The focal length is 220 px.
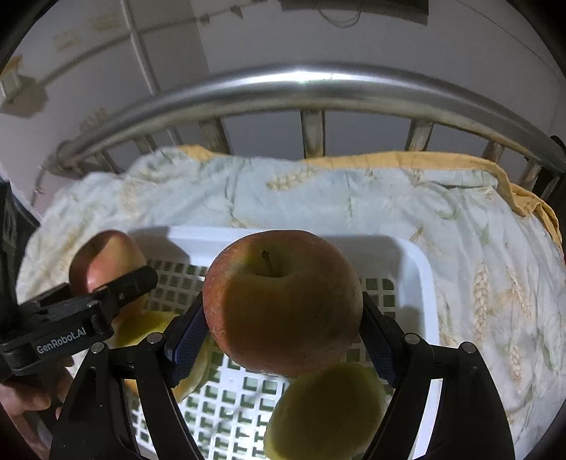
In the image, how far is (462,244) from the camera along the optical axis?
17.5 cm

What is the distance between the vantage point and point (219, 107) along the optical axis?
0.223 meters

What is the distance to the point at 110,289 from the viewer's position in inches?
3.71

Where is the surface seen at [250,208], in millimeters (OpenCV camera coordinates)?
(-32, -29, 225)

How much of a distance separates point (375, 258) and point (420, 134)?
0.183m

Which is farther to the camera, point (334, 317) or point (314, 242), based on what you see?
point (314, 242)

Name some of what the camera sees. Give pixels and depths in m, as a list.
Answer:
- basket (421, 269): 0.156 m

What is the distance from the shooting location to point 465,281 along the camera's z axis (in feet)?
0.512

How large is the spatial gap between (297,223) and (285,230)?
0.113 metres

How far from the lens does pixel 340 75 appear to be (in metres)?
0.178

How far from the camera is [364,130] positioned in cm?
24.3

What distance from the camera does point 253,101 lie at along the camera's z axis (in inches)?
8.41

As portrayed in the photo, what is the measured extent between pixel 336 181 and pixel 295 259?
183 mm

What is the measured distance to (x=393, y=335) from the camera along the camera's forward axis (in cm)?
7.0

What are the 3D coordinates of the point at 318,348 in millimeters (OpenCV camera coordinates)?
(14, 41, 72)

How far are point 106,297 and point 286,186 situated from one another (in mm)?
204

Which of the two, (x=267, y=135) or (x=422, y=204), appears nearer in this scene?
(x=422, y=204)
